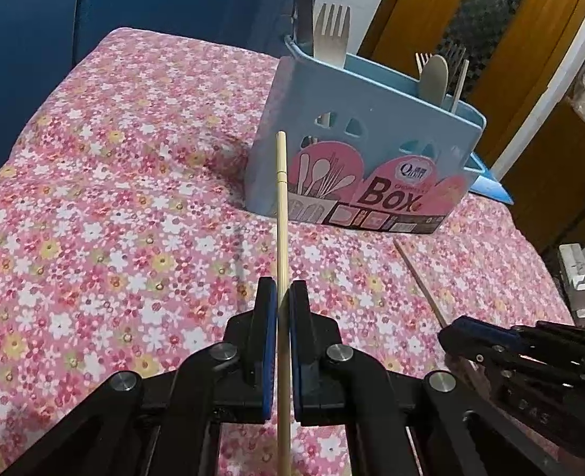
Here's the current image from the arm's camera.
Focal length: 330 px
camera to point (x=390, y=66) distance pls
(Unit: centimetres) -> About 124.0 cm
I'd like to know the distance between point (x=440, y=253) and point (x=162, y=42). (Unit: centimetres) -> About 42.2 cm
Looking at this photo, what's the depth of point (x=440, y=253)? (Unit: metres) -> About 0.269 m
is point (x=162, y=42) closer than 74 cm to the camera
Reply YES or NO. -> YES
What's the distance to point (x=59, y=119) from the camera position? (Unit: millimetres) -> About 201 mm
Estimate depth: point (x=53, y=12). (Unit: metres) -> About 0.298 m
